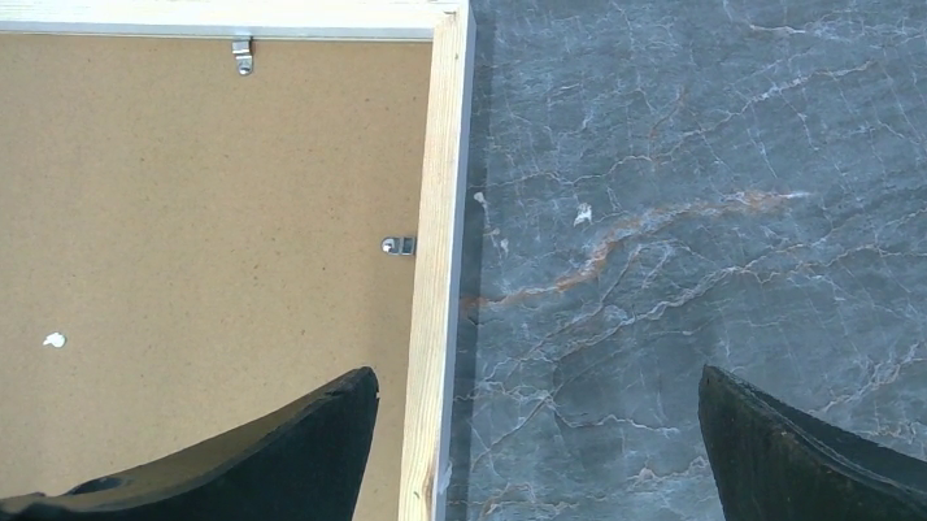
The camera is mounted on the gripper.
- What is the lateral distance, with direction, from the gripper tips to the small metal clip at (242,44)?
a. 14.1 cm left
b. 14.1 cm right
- a. 14.1 cm left
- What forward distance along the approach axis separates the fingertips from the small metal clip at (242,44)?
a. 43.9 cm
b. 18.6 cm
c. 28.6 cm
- b. 18.6 cm
